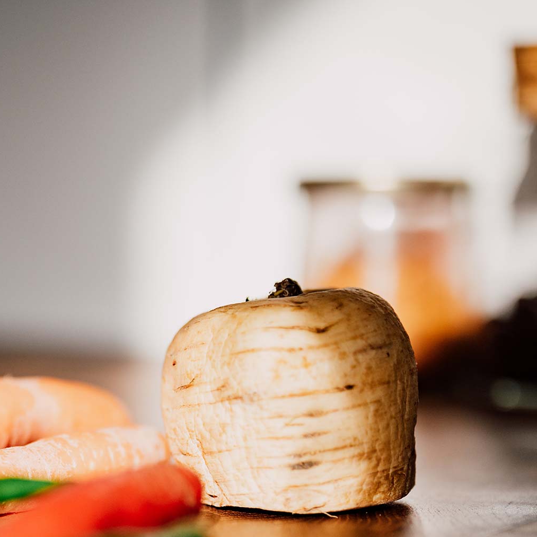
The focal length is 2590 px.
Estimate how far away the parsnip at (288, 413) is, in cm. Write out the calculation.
Edge pixels: (161, 398), (417, 398)
Actual span ≈ 9.0 cm
Span in pixels = 417 - 161 = 256 px
Depth = focal length · actual span / span in pixels = 2590 · 9.0 / 256 = 91.1 cm
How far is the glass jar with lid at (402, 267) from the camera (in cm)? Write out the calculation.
Edge pixels: (421, 179), (421, 363)
Actual span ≈ 8.2 cm
Span in pixels = 363 - 179 = 184 px
Depth = focal length · actual span / span in pixels = 2590 · 8.2 / 184 = 115.4 cm
